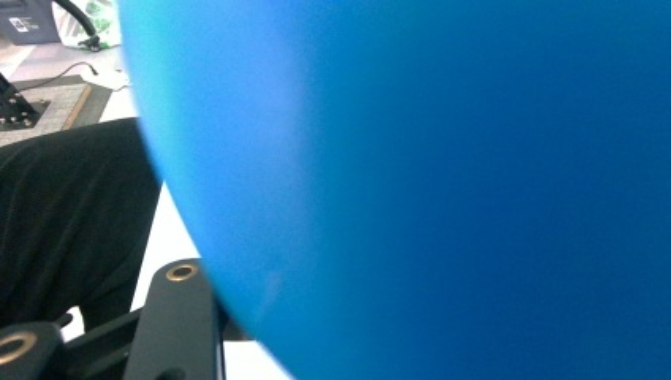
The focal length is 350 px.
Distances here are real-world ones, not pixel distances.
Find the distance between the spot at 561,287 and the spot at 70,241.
435 mm
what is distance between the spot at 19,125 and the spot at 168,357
1750 mm
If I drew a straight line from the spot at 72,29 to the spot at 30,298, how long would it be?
1921 mm
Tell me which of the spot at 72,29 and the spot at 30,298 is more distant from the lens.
the spot at 72,29
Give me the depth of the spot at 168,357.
60 mm
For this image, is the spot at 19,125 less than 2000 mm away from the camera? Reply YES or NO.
YES
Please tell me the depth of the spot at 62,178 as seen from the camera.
349 mm
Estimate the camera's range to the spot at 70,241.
354 mm
